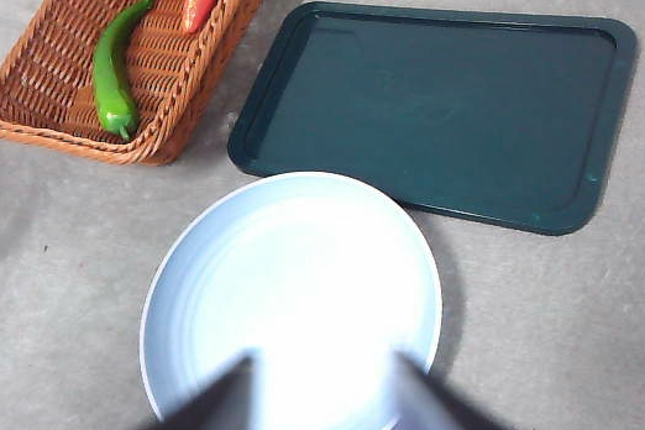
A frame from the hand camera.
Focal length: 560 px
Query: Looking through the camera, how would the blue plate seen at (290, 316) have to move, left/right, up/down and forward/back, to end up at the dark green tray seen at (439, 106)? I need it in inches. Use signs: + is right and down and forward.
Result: (4.1, -5.8, 1.0)
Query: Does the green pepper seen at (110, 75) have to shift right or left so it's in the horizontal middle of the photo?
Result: right
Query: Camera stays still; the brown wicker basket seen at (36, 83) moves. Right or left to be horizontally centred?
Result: right
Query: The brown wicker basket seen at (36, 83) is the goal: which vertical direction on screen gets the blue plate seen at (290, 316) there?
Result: up
